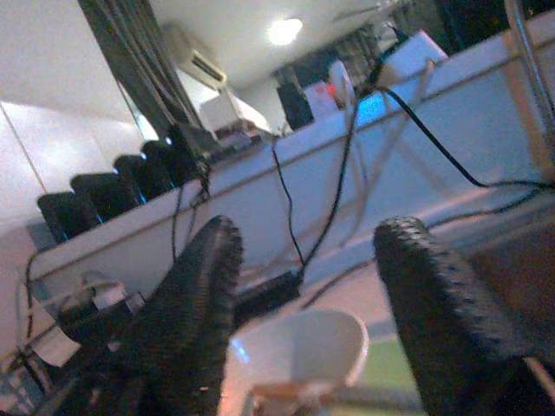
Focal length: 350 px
Measured from the camera, the surface at <275, 191> is 55.5 centimeters away.
The depth offset of the surface at <336, 67> relative to the surface at <292, 315> is 20.8 centimeters.
The distance from the camera to the surface at <257, 191> is 55.9 centimeters.
From the lens, the surface at <447, 318> is about 6.4 centimeters away.
